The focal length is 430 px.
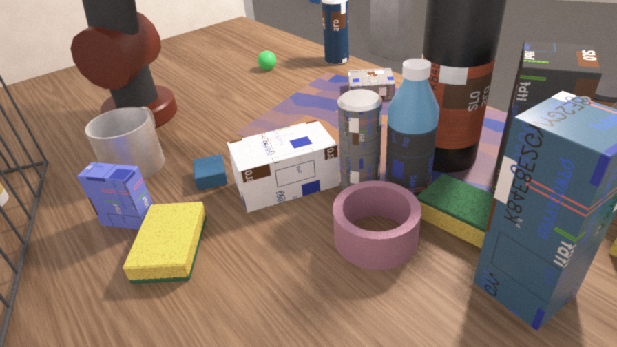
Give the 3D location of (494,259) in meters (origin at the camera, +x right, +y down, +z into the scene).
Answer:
(0.177, 0.082, 0.404)

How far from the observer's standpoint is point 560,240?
33.5 centimetres

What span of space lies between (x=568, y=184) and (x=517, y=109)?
0.177 meters

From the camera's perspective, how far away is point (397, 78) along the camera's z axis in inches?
33.27

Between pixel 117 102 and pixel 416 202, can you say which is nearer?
pixel 416 202

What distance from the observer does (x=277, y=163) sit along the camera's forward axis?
0.531m

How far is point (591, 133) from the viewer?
300 mm

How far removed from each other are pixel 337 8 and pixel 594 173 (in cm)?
66.0

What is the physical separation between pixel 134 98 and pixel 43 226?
0.883 feet

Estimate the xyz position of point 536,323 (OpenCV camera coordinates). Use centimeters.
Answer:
(21.0, 13.8, 39.2)

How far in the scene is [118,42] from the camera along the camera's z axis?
0.659 meters

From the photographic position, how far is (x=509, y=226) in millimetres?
373

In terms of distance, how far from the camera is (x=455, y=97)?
52.4cm

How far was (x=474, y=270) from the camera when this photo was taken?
17.99 inches

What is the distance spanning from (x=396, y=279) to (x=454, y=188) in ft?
0.457

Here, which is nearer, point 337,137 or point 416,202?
point 416,202

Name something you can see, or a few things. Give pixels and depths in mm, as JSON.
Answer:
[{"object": "block", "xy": [209, 172], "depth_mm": 599}, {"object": "can", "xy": [359, 136], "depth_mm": 507}, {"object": "ball", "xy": [266, 60], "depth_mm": 902}]
